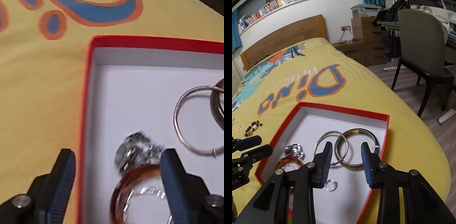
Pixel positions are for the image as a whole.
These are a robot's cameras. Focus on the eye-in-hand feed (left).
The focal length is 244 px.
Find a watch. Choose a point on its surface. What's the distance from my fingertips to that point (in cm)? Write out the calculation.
Where the fingertips would meet: at (117, 154), depth ≈ 13.1 cm
Watch: at (136, 157), depth ≈ 18.9 cm
Forward = object depth − fingertip depth = 18.9 − 13.1 = 5.8 cm
Right of the fingertips ≈ 1.4 cm
Down from the fingertips ≈ 1.9 cm
Straight-line distance = √(forward² + right² + down²) = √(5.8² + 1.4² + 1.9²) = 6.3 cm
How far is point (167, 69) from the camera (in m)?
0.255
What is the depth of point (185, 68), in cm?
25.7
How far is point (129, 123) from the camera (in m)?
0.216
